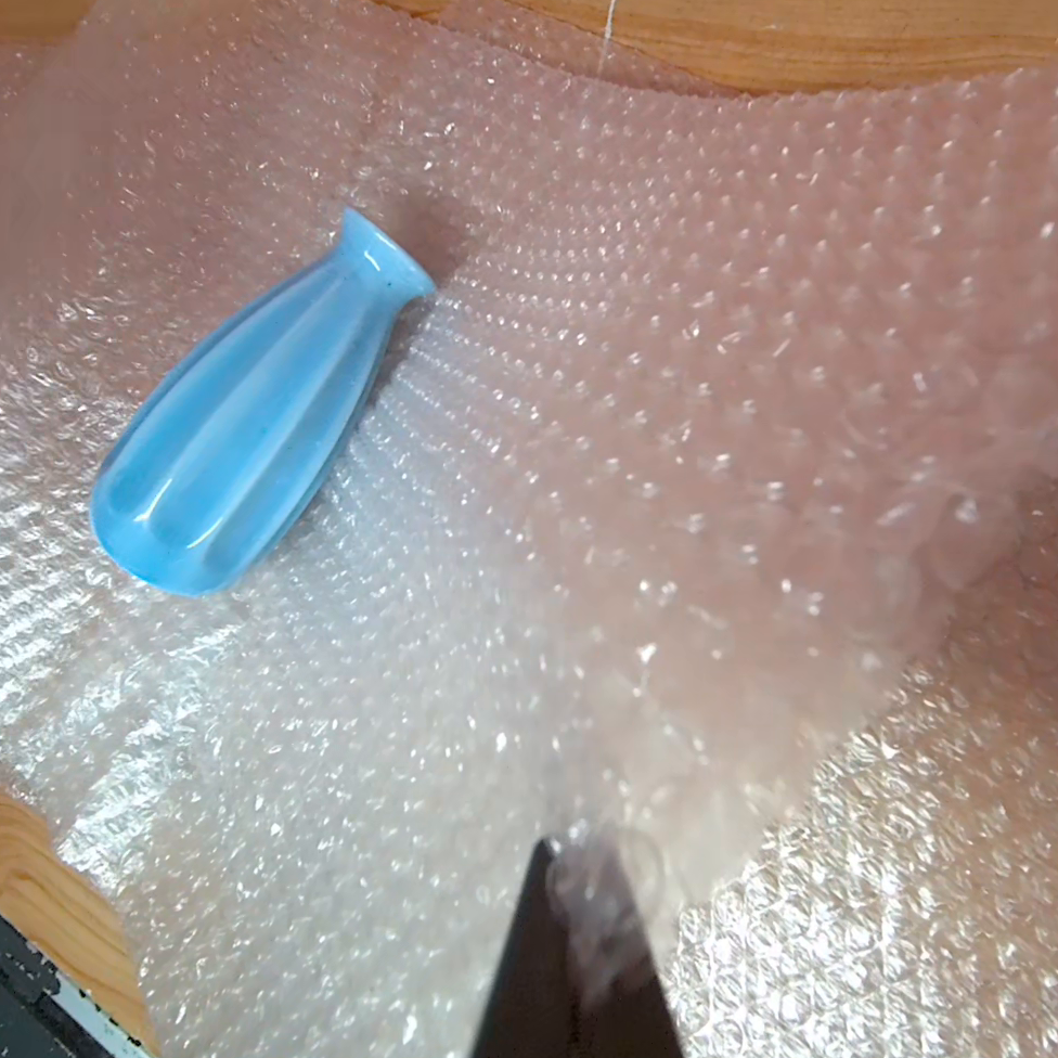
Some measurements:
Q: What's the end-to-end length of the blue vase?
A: Estimated 0.130 m.
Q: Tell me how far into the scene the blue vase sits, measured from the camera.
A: About 0.230 m from the camera.
